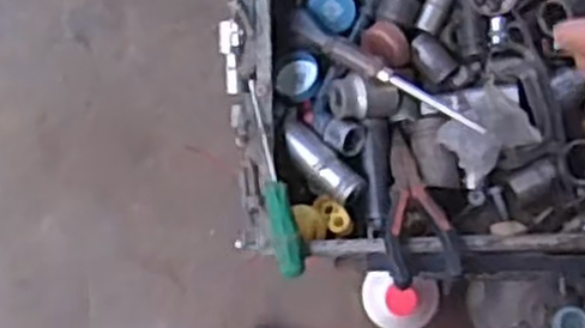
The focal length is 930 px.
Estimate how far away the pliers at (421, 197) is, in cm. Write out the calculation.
Opposite edges: (395, 128), (454, 280)
True span across the view ≈ 12.1 cm
Span in the image = √((454 − 395)² + (280 − 128)²) = 163 px
Distance from the camera = focal length × true span ÷ span in the image = 930 × 12.1 ÷ 163 = 69.0 cm
